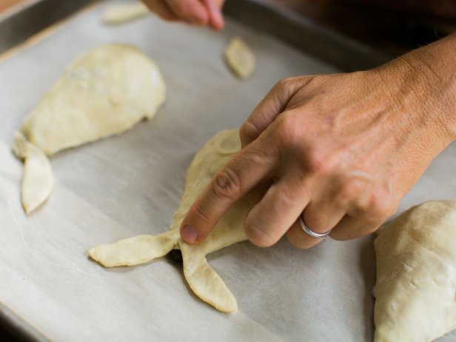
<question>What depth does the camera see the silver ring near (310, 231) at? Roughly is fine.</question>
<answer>Around 49 cm</answer>
